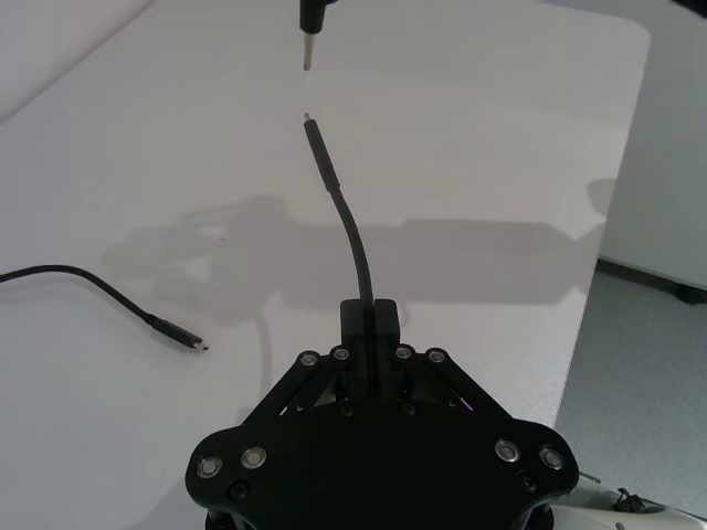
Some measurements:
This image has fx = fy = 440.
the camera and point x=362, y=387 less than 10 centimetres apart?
no
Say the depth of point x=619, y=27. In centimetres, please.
44.2 centimetres.
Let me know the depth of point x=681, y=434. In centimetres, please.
Its depth is about 104.0 centimetres.
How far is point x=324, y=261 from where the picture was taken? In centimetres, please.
Looks like 29.4 centimetres.
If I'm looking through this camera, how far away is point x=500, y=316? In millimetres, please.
Roughly 271 millimetres from the viewpoint.
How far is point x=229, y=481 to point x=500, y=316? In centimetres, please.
Close to 21.1 centimetres.
